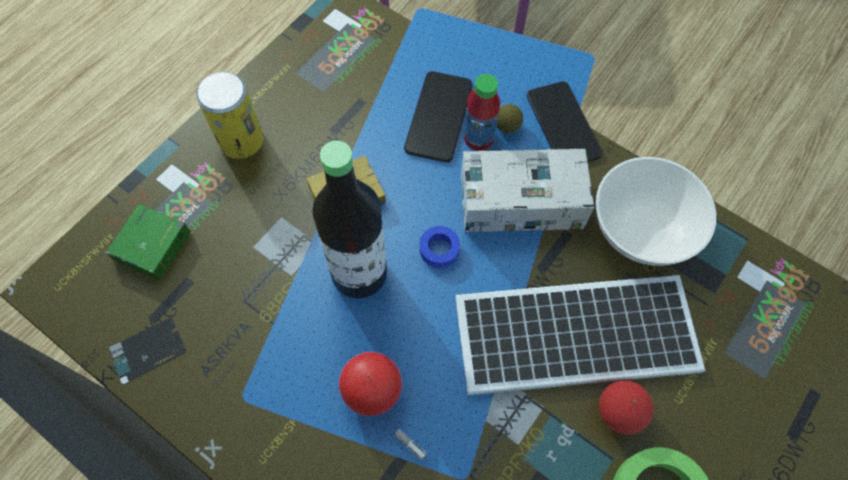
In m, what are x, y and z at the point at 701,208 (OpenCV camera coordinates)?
(0.375, -0.043, 0.949)

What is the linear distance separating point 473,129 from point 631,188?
23.7cm

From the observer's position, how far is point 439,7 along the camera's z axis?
2.135 metres

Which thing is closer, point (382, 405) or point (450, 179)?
point (382, 405)

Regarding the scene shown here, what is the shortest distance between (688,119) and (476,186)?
4.168 ft

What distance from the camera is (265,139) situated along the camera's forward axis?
103.5 cm

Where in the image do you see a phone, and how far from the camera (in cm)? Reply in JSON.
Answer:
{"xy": [563, 119], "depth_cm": 104.5}

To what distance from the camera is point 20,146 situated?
191.5 cm

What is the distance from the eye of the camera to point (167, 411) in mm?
869

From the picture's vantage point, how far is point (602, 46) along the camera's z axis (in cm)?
207.9

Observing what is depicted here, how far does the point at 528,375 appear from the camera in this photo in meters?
0.874

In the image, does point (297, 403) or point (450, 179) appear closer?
point (297, 403)

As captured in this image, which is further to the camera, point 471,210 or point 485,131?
point 485,131

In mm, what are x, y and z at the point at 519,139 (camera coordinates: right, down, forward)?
(141, -149, 1039)

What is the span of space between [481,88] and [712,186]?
1.195 m

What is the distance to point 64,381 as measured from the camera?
99.6 cm

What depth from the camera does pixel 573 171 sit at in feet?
3.088

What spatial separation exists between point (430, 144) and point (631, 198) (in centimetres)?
29.7
